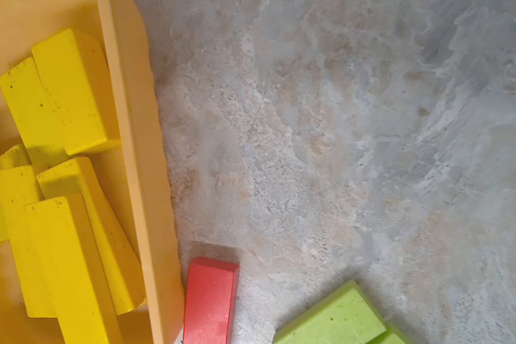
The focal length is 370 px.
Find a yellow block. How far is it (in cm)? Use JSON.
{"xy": [60, 226], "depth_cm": 20.6}
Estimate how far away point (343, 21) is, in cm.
19.6
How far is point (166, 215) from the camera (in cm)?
21.2
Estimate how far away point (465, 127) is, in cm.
19.3
